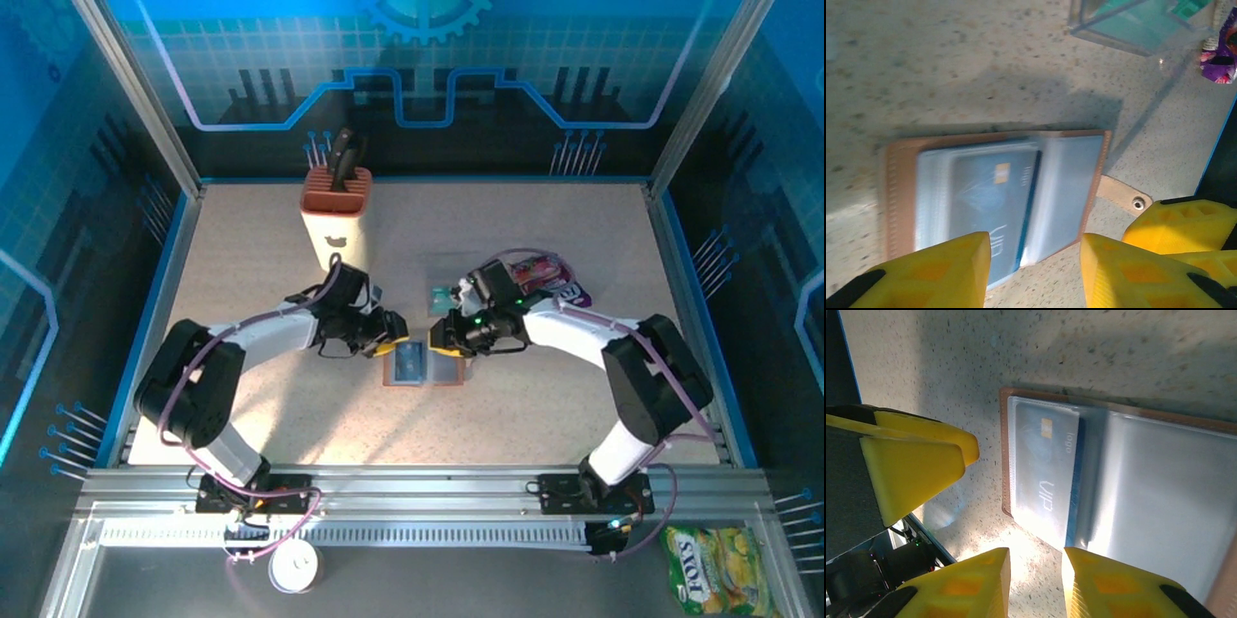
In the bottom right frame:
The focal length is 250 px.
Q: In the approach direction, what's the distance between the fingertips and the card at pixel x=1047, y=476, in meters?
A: approximately 0.067 m
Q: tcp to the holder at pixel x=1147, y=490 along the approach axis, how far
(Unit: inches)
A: approximately 1.1 in
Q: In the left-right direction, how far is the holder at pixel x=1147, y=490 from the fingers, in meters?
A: 0.050 m right
